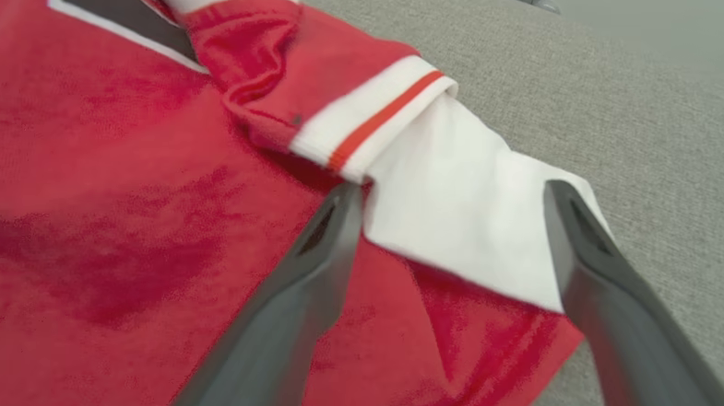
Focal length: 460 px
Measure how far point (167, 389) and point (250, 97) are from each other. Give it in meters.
0.065 m

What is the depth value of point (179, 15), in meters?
0.130 m

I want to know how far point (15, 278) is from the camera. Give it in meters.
0.108 m

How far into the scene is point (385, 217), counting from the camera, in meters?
0.117 m

